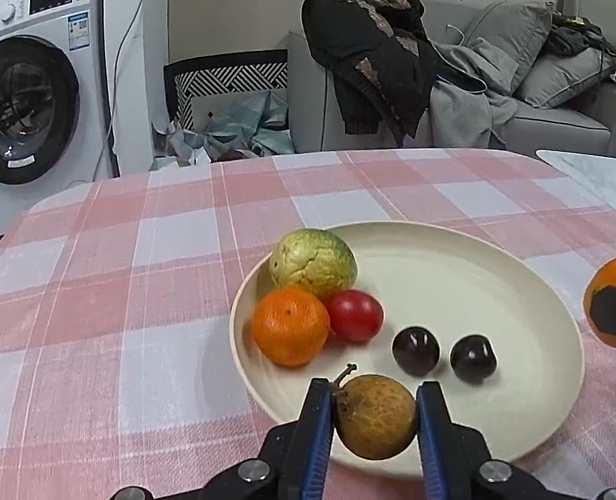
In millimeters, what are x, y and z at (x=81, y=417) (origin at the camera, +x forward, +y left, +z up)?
(215, 147, -99)

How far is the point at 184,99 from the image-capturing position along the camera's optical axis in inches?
75.46

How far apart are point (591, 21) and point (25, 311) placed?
3.007 m

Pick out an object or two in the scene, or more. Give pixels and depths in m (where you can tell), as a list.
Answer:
- cream plate (491, 295): 0.299 m
- green-yellow fruit (312, 263): 0.263 m
- brown longan (376, 416): 0.107 m
- washing machine (20, 112)
- red fruit (353, 315): 0.252 m
- pink checked cloth (117, 333): 0.278 m

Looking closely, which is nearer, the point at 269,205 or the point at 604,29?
the point at 269,205

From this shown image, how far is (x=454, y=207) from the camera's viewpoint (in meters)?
0.445

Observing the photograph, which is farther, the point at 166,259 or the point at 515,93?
the point at 515,93

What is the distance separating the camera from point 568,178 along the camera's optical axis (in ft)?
1.870

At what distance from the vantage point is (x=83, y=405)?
0.223 m

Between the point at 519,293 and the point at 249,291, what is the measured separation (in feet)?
0.660

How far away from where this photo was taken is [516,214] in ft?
1.440

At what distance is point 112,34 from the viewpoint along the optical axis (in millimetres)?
1223

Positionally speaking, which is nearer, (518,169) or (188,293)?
(188,293)

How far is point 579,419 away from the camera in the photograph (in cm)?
20.4

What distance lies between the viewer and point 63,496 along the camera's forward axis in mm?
168

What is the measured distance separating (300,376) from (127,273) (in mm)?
192

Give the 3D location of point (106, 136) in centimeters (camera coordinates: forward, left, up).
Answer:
(141.7, 79.2, 44.6)

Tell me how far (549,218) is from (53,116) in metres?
1.534
